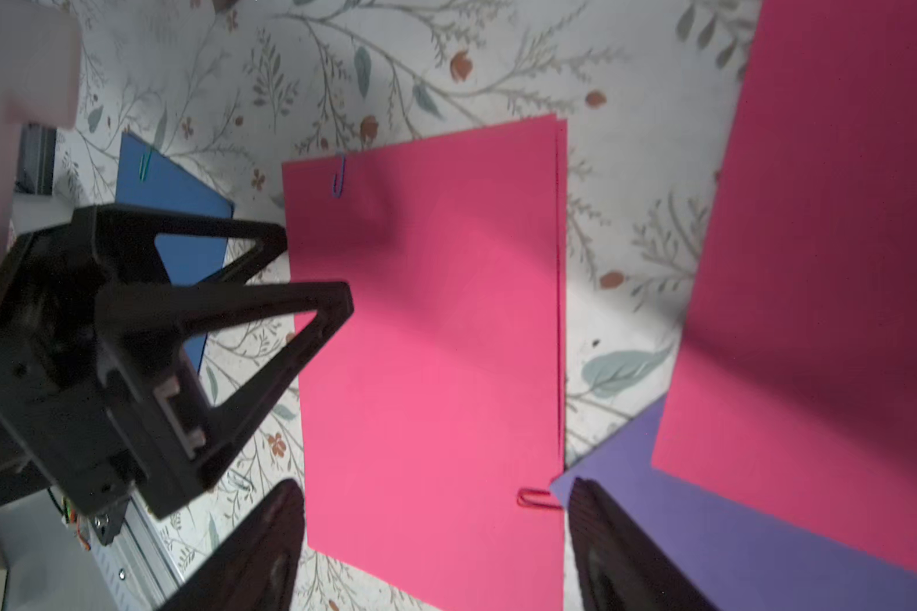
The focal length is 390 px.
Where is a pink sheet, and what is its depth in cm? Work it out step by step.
Position in the image: (432, 386)
Endpoints: (425, 140), (425, 600)
Size in the image = 600 − 140 = 460 px
Actual size ≈ 20.7 cm
Depth = focal length × actual size / size in the image = 390 × 20.7 / 460 = 17.6 cm
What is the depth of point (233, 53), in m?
0.238
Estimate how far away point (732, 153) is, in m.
0.121
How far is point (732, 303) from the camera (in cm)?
12.3
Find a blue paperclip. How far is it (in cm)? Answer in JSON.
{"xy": [340, 179], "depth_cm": 20.2}
